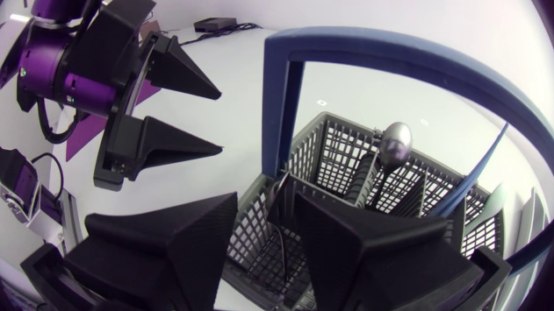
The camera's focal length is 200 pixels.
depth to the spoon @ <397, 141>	13.8 cm
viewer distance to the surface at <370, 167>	14.3 cm
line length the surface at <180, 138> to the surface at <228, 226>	6.8 cm
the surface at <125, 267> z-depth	4.0 cm
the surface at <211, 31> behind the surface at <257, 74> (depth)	32.4 cm
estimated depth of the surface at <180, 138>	12.7 cm
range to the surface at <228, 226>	11.1 cm
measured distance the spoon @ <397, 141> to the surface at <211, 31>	97.2 cm
